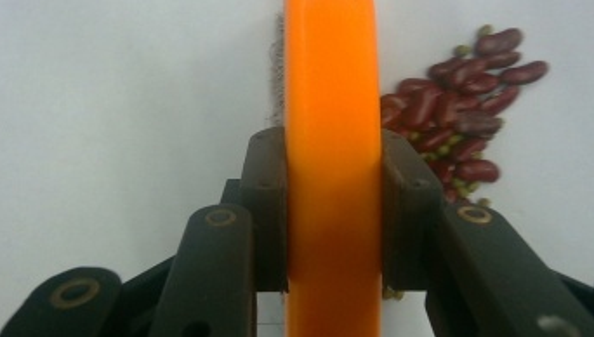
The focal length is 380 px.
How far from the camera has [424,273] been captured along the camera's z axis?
8.1 centimetres

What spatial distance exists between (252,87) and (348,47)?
8.0 centimetres

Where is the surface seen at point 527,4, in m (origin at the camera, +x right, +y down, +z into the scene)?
(0.088, -0.063, 0.142)

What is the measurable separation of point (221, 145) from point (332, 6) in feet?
0.295

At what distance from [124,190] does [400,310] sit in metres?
0.125

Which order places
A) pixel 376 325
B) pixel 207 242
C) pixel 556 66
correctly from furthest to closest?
pixel 556 66, pixel 376 325, pixel 207 242

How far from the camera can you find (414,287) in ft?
0.274

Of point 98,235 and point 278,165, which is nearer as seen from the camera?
point 278,165

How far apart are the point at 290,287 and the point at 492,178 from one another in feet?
0.305

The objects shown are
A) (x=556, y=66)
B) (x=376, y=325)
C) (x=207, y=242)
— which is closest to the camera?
(x=207, y=242)

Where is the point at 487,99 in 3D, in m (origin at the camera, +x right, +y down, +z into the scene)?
(0.072, -0.026, 0.142)

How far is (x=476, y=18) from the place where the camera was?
14.4 cm

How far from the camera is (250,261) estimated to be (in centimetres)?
6.3

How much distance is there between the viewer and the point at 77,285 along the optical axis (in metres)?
0.061

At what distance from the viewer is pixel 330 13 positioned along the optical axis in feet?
0.265

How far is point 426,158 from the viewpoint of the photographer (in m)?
0.141

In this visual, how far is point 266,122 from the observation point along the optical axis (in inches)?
6.11

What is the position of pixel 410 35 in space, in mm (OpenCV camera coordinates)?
(45, -52, 148)

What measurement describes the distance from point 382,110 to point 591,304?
0.095 meters

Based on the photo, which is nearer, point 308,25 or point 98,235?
point 308,25

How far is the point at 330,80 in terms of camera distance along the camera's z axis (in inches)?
3.26

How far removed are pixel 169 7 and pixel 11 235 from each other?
4.93 inches

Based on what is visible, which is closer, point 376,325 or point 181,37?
point 376,325
